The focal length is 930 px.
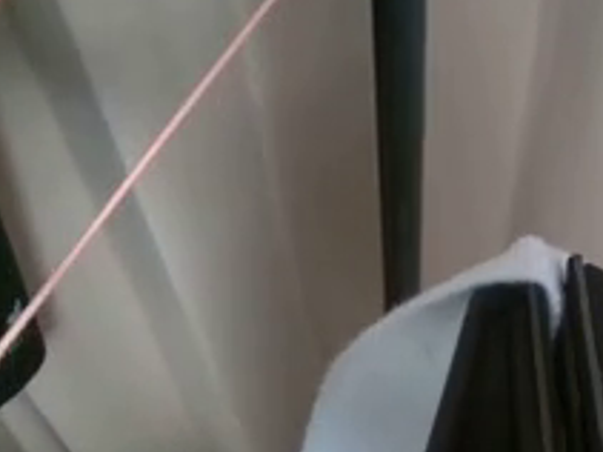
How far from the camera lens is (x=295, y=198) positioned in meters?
0.854

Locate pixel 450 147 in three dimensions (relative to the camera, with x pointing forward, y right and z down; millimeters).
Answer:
(747, 120, -64)

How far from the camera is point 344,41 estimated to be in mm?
655

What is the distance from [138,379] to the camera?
1.122 m

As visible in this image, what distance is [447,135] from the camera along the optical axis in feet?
2.399

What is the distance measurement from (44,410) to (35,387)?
0.042 metres

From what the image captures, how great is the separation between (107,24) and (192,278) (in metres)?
0.276

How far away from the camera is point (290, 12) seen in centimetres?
67.4

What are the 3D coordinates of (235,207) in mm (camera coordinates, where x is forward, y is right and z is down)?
(861, -54, -16)

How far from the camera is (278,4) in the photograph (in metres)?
0.685

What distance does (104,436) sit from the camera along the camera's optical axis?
1168 mm

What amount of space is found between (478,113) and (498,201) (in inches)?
5.10

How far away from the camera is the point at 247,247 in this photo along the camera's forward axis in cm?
90.5

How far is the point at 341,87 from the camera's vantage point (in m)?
0.695

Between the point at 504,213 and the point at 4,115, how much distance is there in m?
0.425

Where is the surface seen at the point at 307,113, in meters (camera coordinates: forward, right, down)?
(0.741, 0.008, -0.086)

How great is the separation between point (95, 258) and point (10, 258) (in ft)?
0.416

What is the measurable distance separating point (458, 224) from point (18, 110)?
1.211 feet
